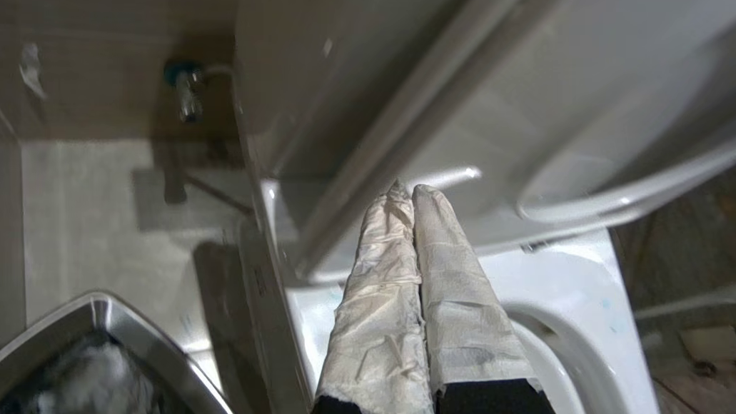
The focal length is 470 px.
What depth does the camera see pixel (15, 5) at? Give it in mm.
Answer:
477 millimetres.
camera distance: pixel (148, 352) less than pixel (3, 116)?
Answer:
Yes.
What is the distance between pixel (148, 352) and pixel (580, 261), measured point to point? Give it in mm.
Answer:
Estimated: 488 millimetres.
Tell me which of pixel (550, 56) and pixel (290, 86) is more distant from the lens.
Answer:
Pixel (290, 86), I'd say.
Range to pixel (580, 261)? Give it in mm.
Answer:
The camera is 554 millimetres from pixel (580, 261).
